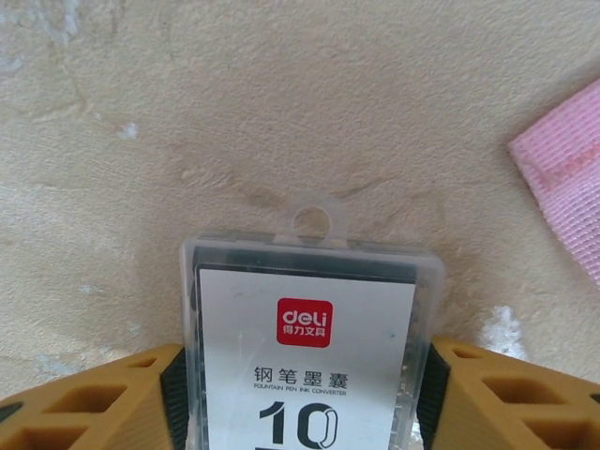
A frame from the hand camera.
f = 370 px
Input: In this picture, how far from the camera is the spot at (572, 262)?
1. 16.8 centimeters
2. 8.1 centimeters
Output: 2
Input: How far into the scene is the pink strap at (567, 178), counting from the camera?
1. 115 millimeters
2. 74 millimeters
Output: 2
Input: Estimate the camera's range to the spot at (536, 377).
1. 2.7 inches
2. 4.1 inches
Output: 1
